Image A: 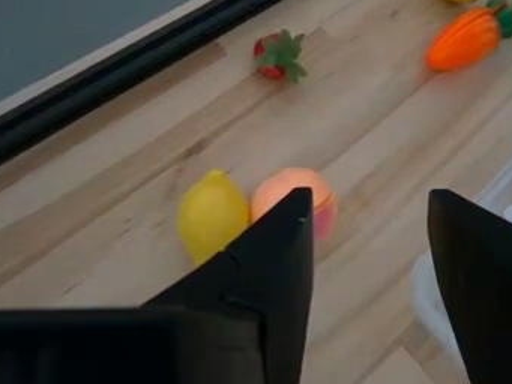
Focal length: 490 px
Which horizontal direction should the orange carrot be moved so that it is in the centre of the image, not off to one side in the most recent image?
Left.

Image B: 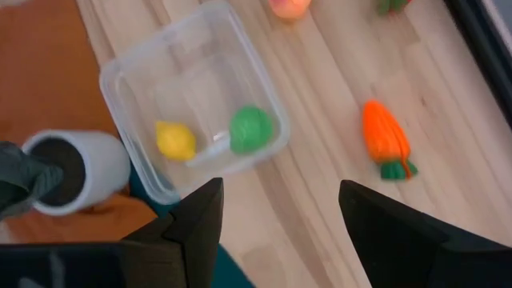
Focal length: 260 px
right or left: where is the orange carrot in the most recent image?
Right.

